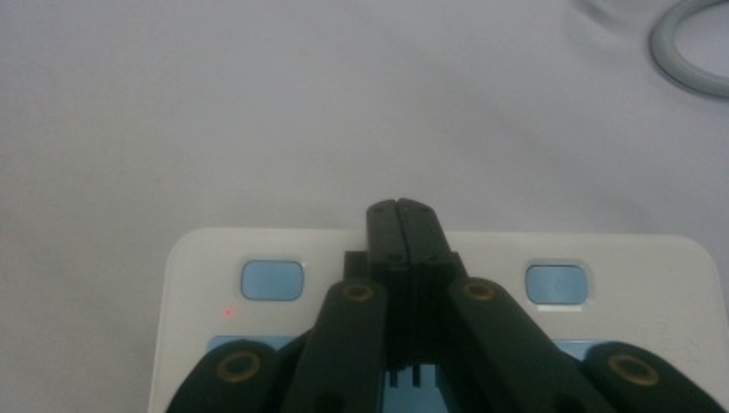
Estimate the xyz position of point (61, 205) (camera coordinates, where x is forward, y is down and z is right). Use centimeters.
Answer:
(14.3, 0.0, -11.7)

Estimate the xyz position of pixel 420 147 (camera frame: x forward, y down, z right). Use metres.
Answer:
(0.150, -0.024, 0.023)

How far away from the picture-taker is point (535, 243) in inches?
4.45

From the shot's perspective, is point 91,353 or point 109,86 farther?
point 109,86

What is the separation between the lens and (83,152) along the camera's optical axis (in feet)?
0.484

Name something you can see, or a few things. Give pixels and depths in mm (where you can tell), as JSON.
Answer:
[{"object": "small red light", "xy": [229, 314], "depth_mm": 108}, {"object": "cable", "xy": [662, 45]}]

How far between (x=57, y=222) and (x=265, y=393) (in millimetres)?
139

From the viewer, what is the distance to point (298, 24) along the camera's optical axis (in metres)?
0.160

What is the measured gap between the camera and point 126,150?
0.148 meters

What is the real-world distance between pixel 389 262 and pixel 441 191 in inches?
3.00

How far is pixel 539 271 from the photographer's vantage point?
0.111 m

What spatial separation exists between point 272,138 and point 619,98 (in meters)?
0.146

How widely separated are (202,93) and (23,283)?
0.096m

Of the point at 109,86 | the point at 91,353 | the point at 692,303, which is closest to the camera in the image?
the point at 692,303

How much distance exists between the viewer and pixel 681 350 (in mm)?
107

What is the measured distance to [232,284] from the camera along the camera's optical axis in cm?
11.0

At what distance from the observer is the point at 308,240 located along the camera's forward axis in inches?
4.44

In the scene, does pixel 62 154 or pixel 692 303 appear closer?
pixel 692 303
